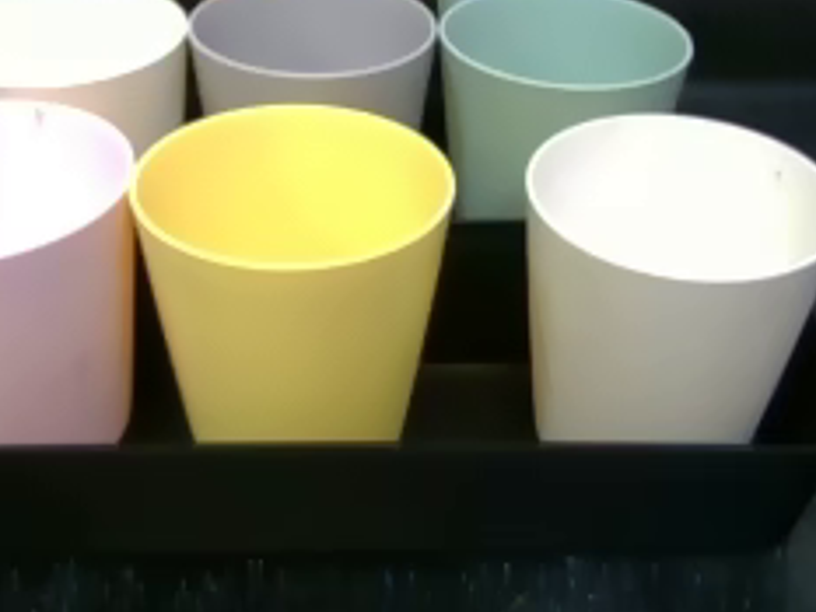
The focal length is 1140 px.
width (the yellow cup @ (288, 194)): 0.065 m
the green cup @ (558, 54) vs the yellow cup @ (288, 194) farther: the green cup
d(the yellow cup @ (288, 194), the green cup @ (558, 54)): 0.116 m
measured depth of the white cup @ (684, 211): 0.305 m
